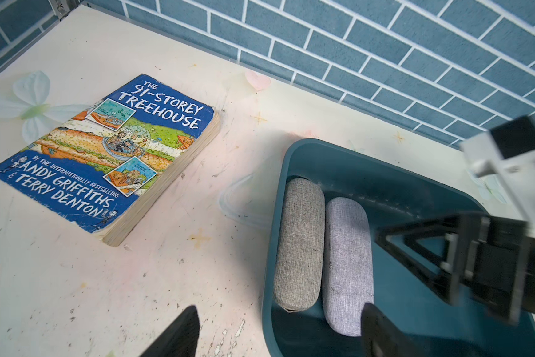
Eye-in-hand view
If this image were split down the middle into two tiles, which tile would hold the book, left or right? Left.
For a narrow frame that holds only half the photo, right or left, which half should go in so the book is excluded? Right.
